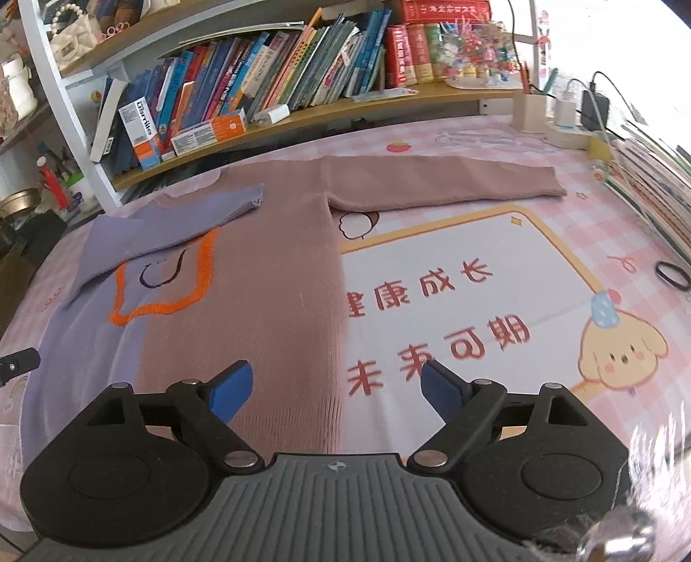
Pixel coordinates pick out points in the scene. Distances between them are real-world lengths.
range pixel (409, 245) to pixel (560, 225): 6.5 in
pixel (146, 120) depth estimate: 19.4 in
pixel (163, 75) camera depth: 18.3 in
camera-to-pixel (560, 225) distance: 10.5 in
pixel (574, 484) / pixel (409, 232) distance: 11.0 in
